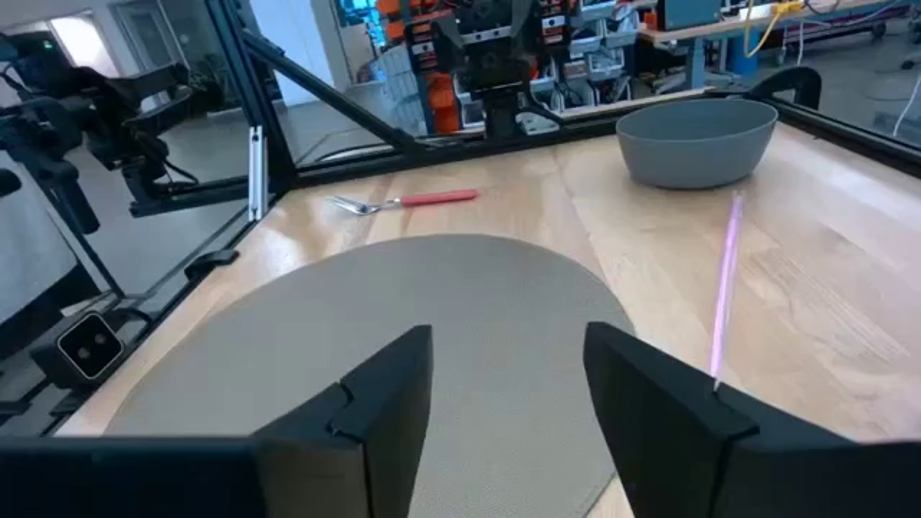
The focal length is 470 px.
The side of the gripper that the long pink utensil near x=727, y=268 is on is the right.
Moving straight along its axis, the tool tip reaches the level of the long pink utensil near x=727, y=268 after 9.8 inches.
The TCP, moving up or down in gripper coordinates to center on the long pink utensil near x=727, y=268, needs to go 3.1 inches down.
